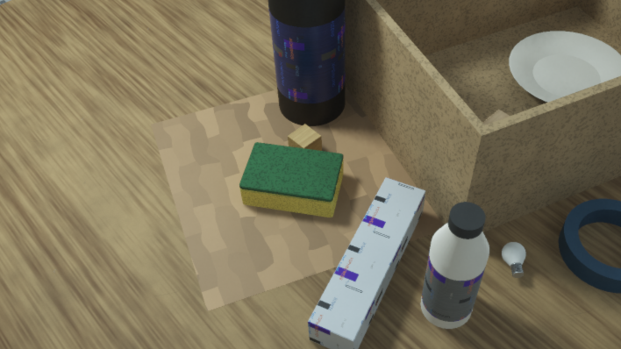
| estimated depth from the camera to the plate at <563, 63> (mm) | 891 |
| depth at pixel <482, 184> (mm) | 649 |
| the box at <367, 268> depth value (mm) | 655 |
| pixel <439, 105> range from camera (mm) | 644 |
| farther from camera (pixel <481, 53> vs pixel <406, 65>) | pixel <481, 53> |
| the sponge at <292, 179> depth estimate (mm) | 738 |
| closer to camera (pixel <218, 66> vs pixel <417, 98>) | pixel <417, 98> |
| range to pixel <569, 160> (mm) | 688 |
